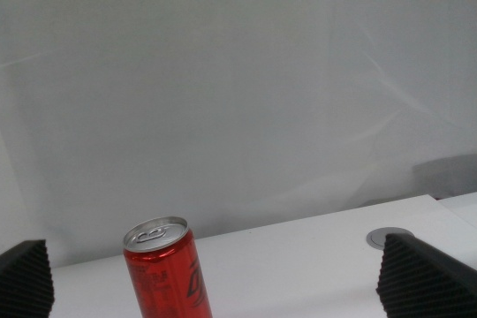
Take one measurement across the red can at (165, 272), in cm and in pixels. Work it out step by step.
True span: about 5.5 cm
Opposite edges: (131, 280), (200, 264)
Span in the image = sqrt((200 - 131)^2 + (280 - 264)^2) = 71 px
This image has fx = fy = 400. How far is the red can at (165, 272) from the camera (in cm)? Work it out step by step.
Distance = focal length * true span / span in the image = 400 * 5.5 / 71 = 31.0 cm
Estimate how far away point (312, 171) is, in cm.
62.4
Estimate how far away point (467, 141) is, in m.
0.630
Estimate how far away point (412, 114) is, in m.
0.610
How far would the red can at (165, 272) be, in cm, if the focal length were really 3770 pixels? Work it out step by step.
Distance = focal length * true span / span in the image = 3770 * 5.5 / 71 = 292.0 cm
